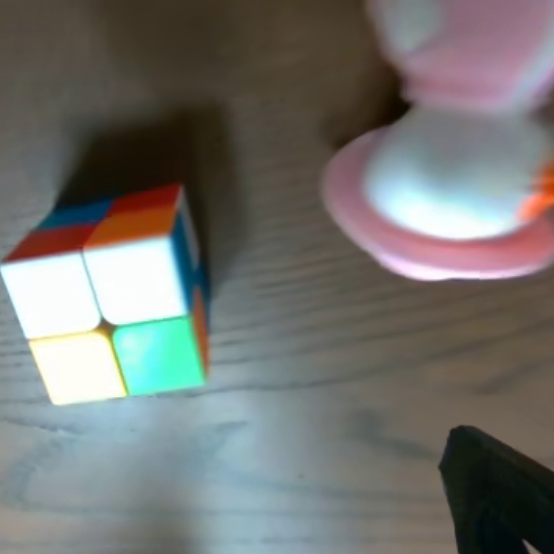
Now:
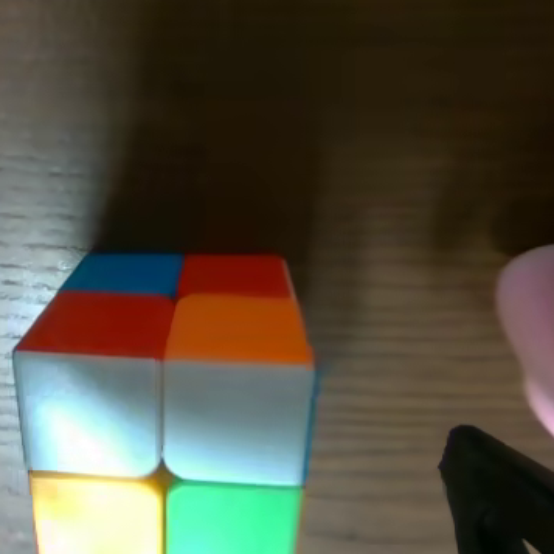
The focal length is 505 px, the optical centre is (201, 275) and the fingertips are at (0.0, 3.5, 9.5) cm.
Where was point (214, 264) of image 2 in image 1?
[133, 198]
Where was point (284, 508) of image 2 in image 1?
[184, 331]
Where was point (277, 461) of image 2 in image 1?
[167, 301]
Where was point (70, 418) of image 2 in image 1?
[42, 300]
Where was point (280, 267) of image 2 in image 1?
[176, 189]
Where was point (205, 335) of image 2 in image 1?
[109, 233]
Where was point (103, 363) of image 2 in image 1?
[50, 262]
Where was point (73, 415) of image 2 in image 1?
[43, 298]
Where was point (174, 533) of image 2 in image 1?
[123, 362]
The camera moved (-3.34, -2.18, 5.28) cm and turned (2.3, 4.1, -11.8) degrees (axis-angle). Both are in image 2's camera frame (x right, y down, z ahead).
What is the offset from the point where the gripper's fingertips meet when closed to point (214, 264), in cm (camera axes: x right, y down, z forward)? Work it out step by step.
In image 1: (133, 198)
Lens distortion: small
With the camera's turn undone = (133, 198) rotated by (-2.3, -4.1, 11.8) degrees = (112, 202)
Disparity in x = 112 - 214 = -102 px
Pixels from centre = 112 - 201 = -89 px
Depth = (focal length * move right - pixels from centre * move ahead) / disparity = (505 * (-3.34) - (-89) * 5.28) / (-102) = (-1686.7 - (-469.92)) / (-102) = -1216.78 / (-102) = 11.9 cm
Right of the camera = (x - centre x) * depth / focal length = (214 - 201) * 11.9 / 505 = 0.3 cm
Down from the camera = (y - centre y) * depth / focal length = (264 - 275) * 11.9 / 505 = -0.3 cm
Offset = (right, down, depth) - fingertips = (0.3, -0.3, 11.9) - (0.0, 3.5, 9.5) = (0.3, -3.8, 2.4) cm
Is that point where the fingertips would close? no
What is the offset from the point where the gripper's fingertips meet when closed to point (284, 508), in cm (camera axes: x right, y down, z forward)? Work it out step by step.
In image 1: (184, 331)
Lens distortion: small
With the camera's turn undone = (184, 331) rotated by (-2.3, -4.1, 11.8) degrees = (134, 343)
Disparity in y = 343 - 508 = -165 px
Pixels from centre = 343 - 275 = 68 px
Depth = (focal length * move down - pixels from centre * move ahead) / disparity = (505 * (-2.18) - 68 * 5.28) / (-165) = (-1100.9 - 359.04) / (-165) = -1459.94 / (-165) = 8.8 cm
Right of the camera = (x - centre x) * depth / focal length = (284 - 201) * 8.8 / 505 = 1.4 cm
Down from the camera = (y - centre y) * depth / focal length = (508 - 275) * 8.8 / 505 = 4.1 cm
Offset = (right, down, depth) - fingertips = (1.4, 4.1, 8.8) - (0.0, 3.5, 9.5) = (1.4, 0.6, -0.7) cm
Is that point where the fingertips would close? yes
